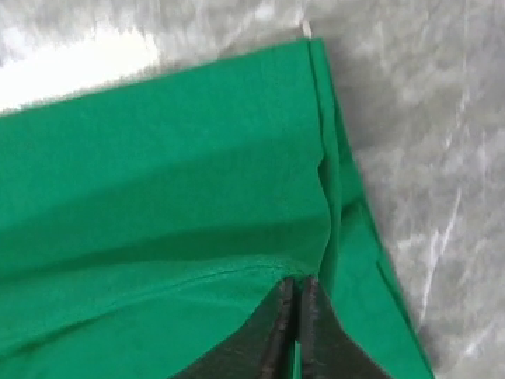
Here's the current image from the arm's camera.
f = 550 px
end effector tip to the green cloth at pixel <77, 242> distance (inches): 6
